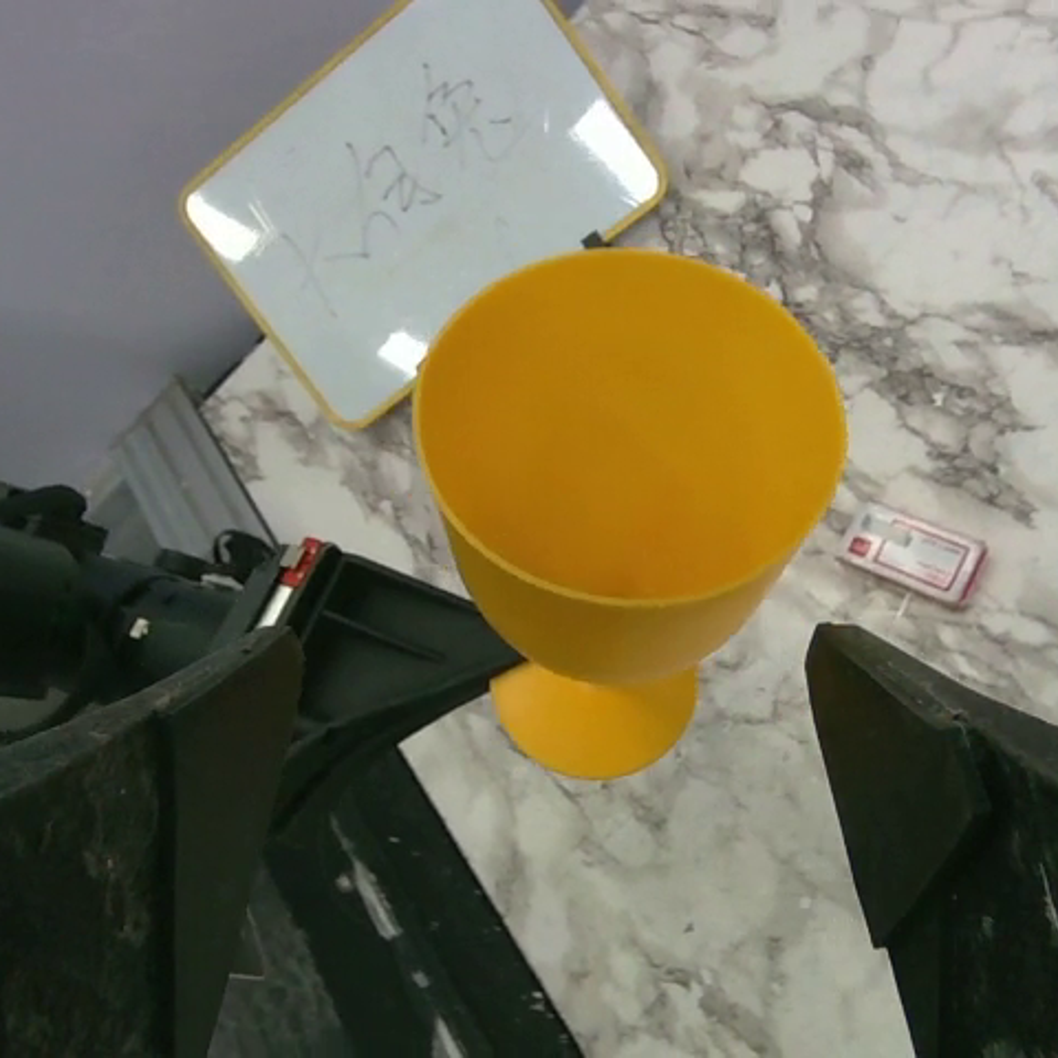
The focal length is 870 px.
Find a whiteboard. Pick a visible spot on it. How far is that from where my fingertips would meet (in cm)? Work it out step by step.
Where the fingertips would meet: at (552, 639), depth: about 14.9 cm
Whiteboard: at (459, 148), depth: about 59.6 cm
Ahead = object depth - fingertip depth = 59.6 - 14.9 = 44.7 cm
Right of the fingertips: about -8.5 cm
Down from the fingertips: about -28.3 cm
Straight-line distance = sqrt(ahead^2 + right^2 + down^2) = sqrt(44.7^2 + (-8.5)^2 + (-28.3)^2) = 53.6 cm
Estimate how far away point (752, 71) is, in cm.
62.1
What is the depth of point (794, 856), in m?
0.461
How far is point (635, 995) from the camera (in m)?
0.474
